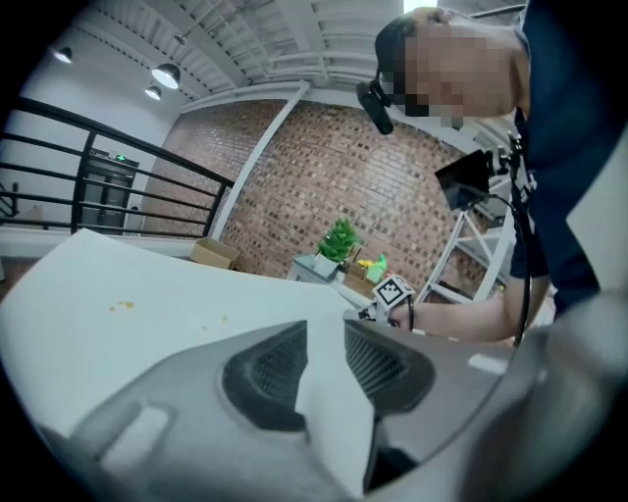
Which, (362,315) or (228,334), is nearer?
(228,334)

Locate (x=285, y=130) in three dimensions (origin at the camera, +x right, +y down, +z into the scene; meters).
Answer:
(-0.400, -1.375, 1.460)

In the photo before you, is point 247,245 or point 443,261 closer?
point 443,261

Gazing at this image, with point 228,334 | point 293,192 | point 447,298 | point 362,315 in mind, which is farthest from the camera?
point 293,192

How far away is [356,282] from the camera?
2.411 ft

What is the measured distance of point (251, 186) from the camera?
1552mm

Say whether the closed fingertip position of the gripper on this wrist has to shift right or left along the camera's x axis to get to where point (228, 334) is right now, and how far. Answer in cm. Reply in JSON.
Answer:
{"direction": "left", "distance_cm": 14.9}

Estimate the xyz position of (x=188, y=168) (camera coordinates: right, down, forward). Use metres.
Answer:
(-1.192, -0.731, 1.004)

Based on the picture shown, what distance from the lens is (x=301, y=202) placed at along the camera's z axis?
138.1 cm

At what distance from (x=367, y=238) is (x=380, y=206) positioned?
11.83 inches

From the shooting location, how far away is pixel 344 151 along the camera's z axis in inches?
50.13

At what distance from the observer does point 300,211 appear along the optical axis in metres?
1.381

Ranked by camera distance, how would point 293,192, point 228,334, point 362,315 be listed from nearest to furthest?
1. point 228,334
2. point 362,315
3. point 293,192

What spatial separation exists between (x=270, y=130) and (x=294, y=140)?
29.7 cm

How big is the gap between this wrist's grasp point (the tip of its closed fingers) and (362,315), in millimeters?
296

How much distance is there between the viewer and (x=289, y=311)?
338 millimetres

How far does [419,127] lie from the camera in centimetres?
106.2

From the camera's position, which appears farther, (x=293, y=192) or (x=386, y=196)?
(x=293, y=192)

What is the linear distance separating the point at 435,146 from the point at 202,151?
130.90 inches

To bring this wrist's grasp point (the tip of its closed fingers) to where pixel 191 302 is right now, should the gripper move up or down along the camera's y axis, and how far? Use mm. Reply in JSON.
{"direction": "down", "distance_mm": 40}

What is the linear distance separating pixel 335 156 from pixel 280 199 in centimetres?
69.0

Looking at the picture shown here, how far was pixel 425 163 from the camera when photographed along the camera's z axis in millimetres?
1072

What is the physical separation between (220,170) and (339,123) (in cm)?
168.2

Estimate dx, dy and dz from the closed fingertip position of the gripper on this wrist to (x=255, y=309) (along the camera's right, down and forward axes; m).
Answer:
(-0.140, 0.075, 0.172)

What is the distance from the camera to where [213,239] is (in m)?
1.431

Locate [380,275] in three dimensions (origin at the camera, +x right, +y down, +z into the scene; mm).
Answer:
(333, 149, 771)

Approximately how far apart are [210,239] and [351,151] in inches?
67.80
